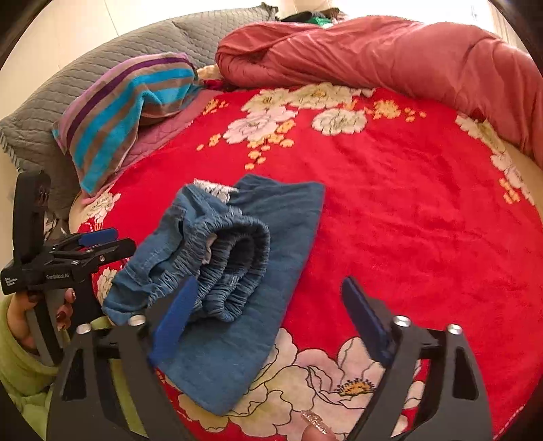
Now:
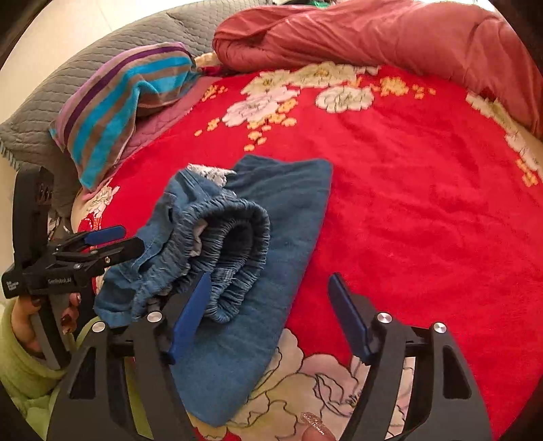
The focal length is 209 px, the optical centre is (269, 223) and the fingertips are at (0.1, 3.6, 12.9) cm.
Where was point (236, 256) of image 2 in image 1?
[240, 264]
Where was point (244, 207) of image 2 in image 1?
[250, 224]
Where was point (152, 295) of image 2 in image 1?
[166, 296]
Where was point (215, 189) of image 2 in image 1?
[221, 206]
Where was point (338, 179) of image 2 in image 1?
[330, 200]
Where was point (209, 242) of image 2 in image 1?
[218, 252]
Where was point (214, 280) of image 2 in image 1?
[221, 284]
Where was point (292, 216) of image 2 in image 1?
[289, 232]
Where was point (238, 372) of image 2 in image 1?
[241, 365]
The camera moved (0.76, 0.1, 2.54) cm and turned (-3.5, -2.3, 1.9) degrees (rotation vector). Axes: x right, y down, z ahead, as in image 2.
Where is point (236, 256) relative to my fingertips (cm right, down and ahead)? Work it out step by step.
In image 1: (240, 264)
Lens distortion: small
Corrected for the turn = (240, 264) rotated by (3.5, 2.3, -1.9) degrees = (250, 252)
Parallax in x = 250 - 236 = 14 px
Pixels from centre = 250 - 269 = -19 px
Depth = (focal length * move right - pixels from centre * move ahead) / parallax = (209 * 0.76 - (-19) * 2.54) / 14 = (158.84 - (-48.26)) / 14 = 207.1 / 14 = 14.8 cm
Right of the camera = (x - centre x) * depth / focal length = (236 - 269) * 14.8 / 209 = -2.3 cm
Down from the camera = (y - centre y) * depth / focal length = (256 - 223) * 14.8 / 209 = 2.3 cm
From the fingertips = (right, down, depth) - fingertips = (-2.3, 2.3, 14.8) - (0.1, 3.6, 12.9) = (-2.4, -1.3, 1.9) cm
Between the fingers? no
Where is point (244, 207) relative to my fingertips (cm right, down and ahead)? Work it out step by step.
In image 1: (250, 224)
Lens distortion: small
Corrected for the turn = (250, 224) rotated by (3.5, 2.3, -1.9) degrees = (258, 212)
Parallax in x = 258 - 244 = 14 px
Pixels from centre = 258 - 269 = -11 px
Depth = (focal length * move right - pixels from centre * move ahead) / parallax = (209 * 0.76 - (-11) * 2.54) / 14 = (158.84 - (-27.94)) / 14 = 186.78 / 14 = 13.3 cm
Right of the camera = (x - centre x) * depth / focal length = (244 - 269) * 13.3 / 209 = -1.6 cm
Down from the camera = (y - centre y) * depth / focal length = (207 - 223) * 13.3 / 209 = -1.0 cm
From the fingertips = (right, down, depth) - fingertips = (-1.6, -1.0, 13.3) - (0.1, 3.6, 12.9) = (-1.7, -4.6, 0.4) cm
Between the fingers? no
